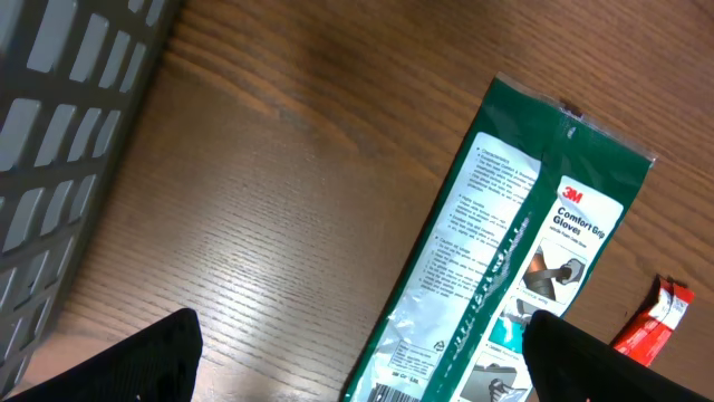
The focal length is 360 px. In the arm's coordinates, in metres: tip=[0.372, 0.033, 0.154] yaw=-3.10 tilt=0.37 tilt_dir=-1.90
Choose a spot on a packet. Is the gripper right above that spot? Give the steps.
Packet: pixel (543, 180)
Going straight down, the gripper lands at: (326, 224)
Gap right in the image ≈ 0.152 m
Gap up in the image ≈ 0.032 m
Image right, in the arm's axes = (cos(yaw), sin(yaw)) = (cos(-3.10), sin(-3.10)) = (-0.999, -0.042)
Image up, in the arm's axes = (-sin(yaw), cos(yaw)) = (0.042, -0.999)
Move = gap right × image right + gap up × image up = 0.152 × (-0.999, -0.042) + 0.032 × (0.042, -0.999) = (-0.151, -0.038) m
New position = tip + move = (0.372, 0.033) + (-0.151, -0.038) = (0.221, -0.005) m
Distance to move = √((-0.151)² + (-0.038)²) = 0.156 m
Lined up (within 0.02 m)? 0.156 ≥ 0.02, so no
